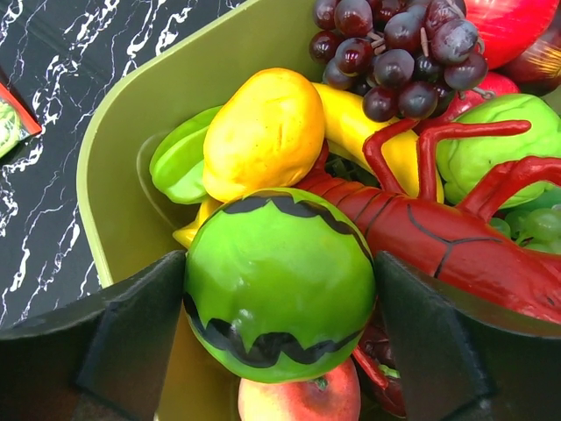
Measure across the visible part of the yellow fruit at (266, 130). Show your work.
Actual size ≈ 7.1 cm
Edges: (204, 145), (322, 117)
Apparent size = √((322 - 204)² + (145 - 117)²) = 121 px
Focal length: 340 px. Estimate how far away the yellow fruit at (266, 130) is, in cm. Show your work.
Distance = focal length × actual size / apparent size = 340 × 7.1 / 121 = 20.0 cm
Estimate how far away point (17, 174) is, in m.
0.431
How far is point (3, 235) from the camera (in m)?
0.421
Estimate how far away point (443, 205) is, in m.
0.161
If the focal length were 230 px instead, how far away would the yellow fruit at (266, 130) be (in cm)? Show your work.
Distance = focal length × actual size / apparent size = 230 × 7.1 / 121 = 13.5 cm
